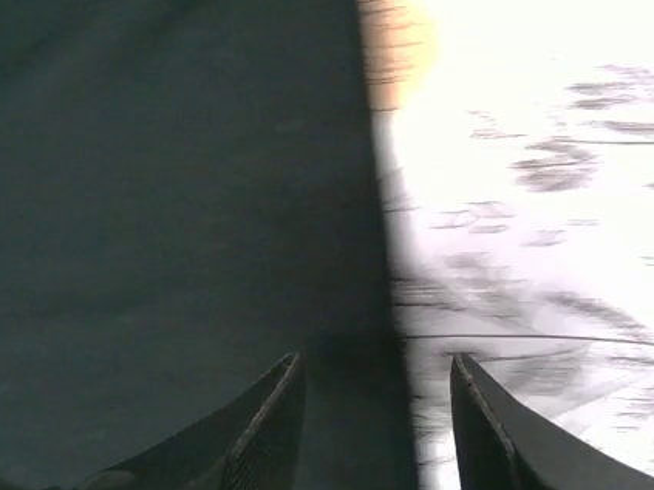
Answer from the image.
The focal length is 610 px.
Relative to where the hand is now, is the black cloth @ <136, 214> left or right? Left, judging by the image.
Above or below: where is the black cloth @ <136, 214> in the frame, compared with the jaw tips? The black cloth @ <136, 214> appears above the jaw tips in the frame.
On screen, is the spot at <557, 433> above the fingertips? No.
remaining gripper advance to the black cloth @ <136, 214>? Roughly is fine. 4 cm in the pointing direction.
